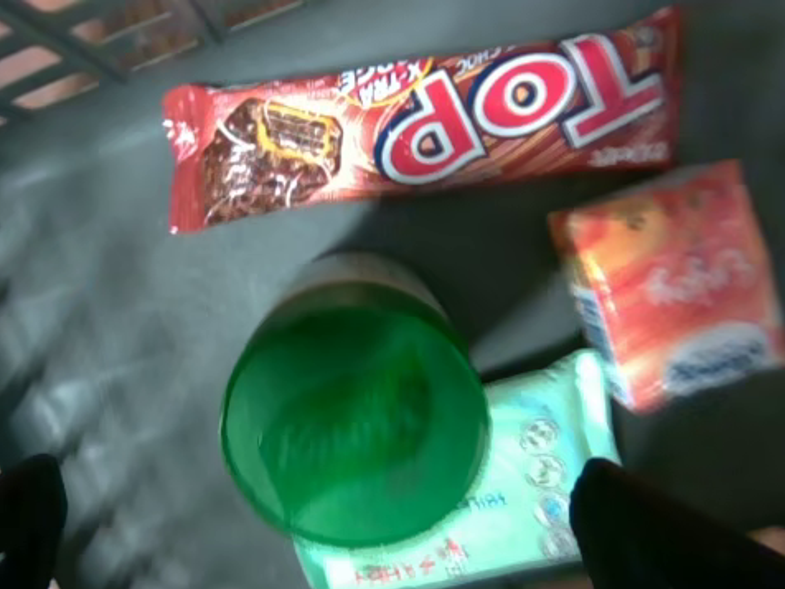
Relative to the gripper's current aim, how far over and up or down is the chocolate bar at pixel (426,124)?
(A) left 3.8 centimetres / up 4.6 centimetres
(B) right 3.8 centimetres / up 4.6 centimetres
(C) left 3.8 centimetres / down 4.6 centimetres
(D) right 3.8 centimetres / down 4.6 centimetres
B

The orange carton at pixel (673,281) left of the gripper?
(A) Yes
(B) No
B

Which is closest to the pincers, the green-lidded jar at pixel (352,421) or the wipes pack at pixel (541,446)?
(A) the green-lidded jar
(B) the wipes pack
A

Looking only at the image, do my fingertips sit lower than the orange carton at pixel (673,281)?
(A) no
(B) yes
B

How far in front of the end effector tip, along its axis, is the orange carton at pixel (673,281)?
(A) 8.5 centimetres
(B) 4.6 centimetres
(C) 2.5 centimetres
A

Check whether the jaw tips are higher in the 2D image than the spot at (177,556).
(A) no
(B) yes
B

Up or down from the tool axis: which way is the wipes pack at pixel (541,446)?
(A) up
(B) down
B

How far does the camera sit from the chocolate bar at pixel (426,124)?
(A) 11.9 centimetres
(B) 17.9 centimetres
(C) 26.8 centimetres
B

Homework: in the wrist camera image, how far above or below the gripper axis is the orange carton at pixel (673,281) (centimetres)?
Up 0.2 centimetres

